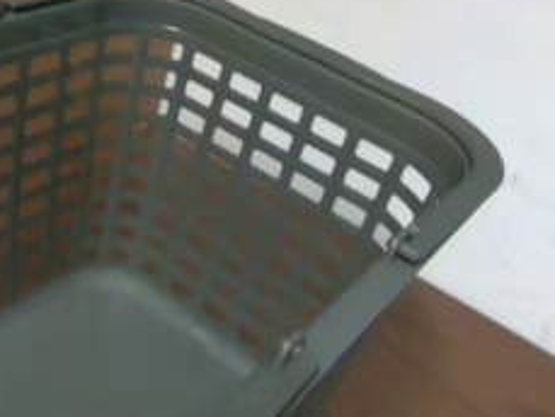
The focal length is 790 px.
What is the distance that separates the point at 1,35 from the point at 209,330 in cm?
29.0

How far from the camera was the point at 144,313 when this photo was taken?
646 mm

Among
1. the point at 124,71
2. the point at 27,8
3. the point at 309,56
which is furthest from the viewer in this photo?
the point at 124,71

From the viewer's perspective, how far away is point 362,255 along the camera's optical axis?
0.537 metres

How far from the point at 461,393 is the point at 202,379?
239 millimetres

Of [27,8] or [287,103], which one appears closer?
[27,8]

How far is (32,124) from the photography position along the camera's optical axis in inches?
20.82

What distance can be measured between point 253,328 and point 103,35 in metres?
0.249

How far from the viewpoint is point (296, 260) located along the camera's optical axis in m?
0.573

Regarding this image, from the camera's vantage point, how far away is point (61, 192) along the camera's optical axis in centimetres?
59.1

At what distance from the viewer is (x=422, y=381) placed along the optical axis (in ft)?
2.342

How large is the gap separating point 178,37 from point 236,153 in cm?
9.8

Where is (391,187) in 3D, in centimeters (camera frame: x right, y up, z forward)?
(7.2, 1.4, 51.9)

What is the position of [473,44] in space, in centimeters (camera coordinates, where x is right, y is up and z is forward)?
(17.8, 15.1, 73.3)

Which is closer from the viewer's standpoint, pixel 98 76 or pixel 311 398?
pixel 311 398

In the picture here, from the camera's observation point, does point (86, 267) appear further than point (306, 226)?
Yes

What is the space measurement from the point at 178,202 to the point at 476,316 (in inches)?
13.72

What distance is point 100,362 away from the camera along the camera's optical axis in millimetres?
592

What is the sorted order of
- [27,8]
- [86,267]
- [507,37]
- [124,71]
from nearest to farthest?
[27,8] → [124,71] → [86,267] → [507,37]

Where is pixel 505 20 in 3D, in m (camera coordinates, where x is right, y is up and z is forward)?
(0.200, 0.168, 0.710)

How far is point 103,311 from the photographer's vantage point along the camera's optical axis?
0.634 metres

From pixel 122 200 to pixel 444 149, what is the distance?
273 millimetres

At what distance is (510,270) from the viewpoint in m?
0.794
